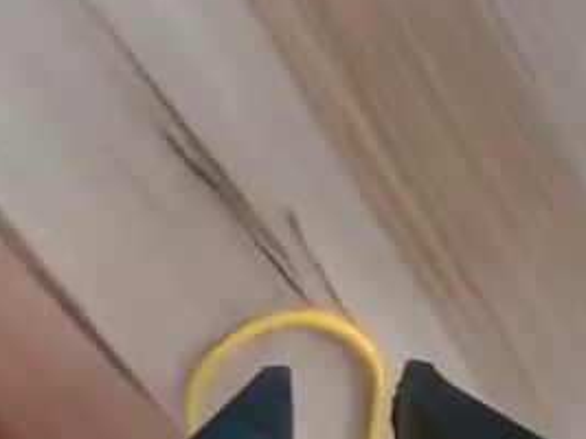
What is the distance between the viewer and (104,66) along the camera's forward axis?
117 mm

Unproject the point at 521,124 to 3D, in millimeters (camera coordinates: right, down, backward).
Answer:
(36, -15, -115)

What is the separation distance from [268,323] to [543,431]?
5.6cm

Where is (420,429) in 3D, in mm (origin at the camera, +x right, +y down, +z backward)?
(16, 26, -87)

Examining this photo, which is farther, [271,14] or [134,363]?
[134,363]

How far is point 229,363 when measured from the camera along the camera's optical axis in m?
0.132

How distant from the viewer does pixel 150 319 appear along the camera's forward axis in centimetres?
13.1

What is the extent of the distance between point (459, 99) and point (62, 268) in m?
0.075

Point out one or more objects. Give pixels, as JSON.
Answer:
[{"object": "yellow rubber band", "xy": [295, 352]}]

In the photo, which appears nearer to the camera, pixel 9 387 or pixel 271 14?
pixel 271 14

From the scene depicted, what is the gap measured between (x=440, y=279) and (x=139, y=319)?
5.5 cm

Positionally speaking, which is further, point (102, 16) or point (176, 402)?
point (176, 402)

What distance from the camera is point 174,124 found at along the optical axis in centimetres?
11.9

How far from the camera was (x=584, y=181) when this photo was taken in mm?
117

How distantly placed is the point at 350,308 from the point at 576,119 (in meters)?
0.048

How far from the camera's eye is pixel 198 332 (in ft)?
0.429

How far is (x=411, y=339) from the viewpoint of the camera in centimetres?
12.8

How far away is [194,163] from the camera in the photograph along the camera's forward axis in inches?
4.76
